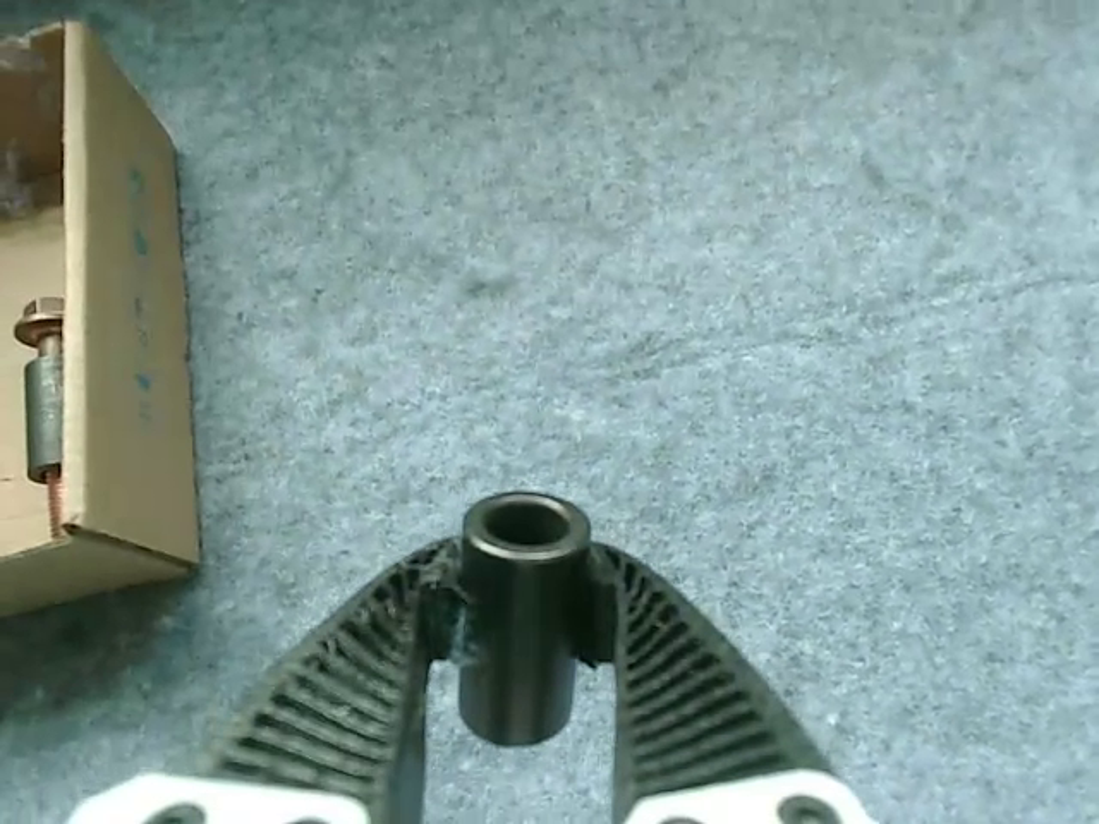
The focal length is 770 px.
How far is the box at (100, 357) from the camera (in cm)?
22.0
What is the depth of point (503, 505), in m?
0.123
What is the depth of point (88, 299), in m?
0.187
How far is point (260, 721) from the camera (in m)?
0.085
